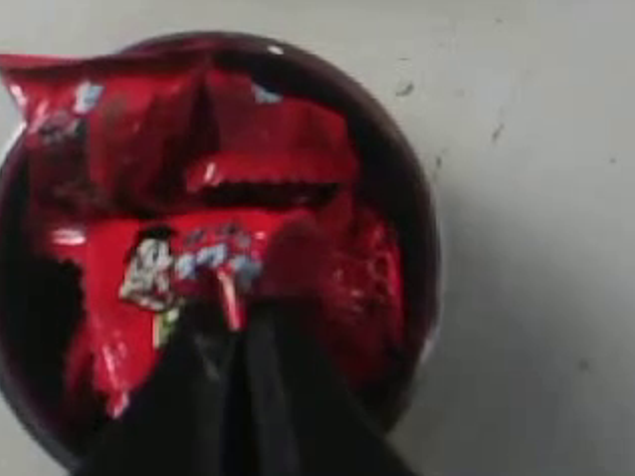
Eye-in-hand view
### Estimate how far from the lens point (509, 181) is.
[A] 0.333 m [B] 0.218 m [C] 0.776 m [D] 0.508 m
B

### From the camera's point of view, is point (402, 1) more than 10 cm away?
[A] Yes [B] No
A

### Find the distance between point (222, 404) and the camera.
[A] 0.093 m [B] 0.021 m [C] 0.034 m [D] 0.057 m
A

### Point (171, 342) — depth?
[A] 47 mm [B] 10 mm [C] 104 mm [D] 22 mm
C

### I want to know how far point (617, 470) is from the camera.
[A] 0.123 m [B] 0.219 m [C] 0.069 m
B

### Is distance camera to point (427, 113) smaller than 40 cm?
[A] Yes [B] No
A

